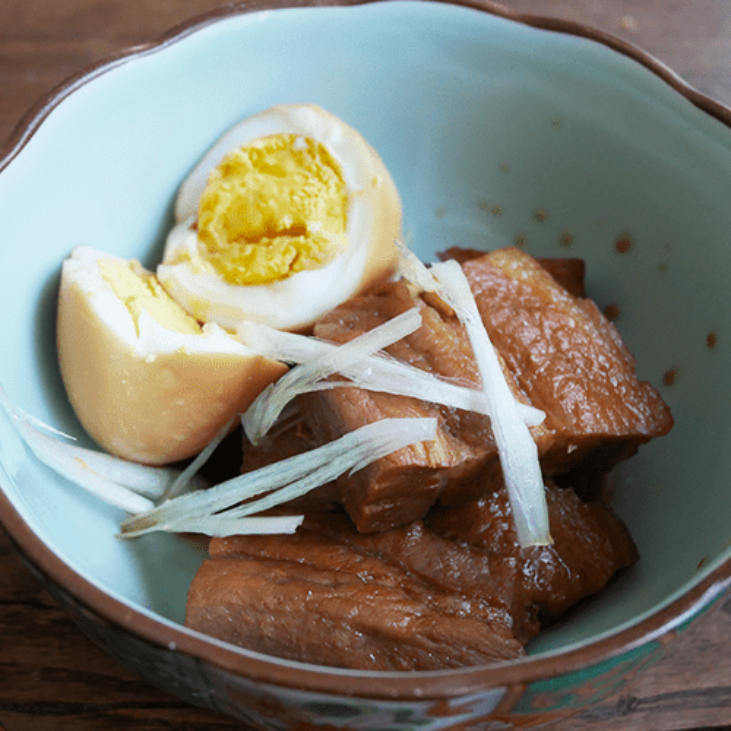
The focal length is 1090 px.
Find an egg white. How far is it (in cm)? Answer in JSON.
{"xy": [303, 284], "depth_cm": 19.7}
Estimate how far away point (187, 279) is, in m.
0.198
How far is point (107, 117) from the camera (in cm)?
19.8
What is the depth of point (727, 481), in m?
0.178
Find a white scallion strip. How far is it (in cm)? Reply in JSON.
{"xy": [282, 477], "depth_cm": 18.2}
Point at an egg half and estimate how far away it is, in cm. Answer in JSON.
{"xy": [282, 222], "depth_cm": 19.7}
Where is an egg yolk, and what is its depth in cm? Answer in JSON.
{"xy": [274, 211], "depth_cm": 19.7}
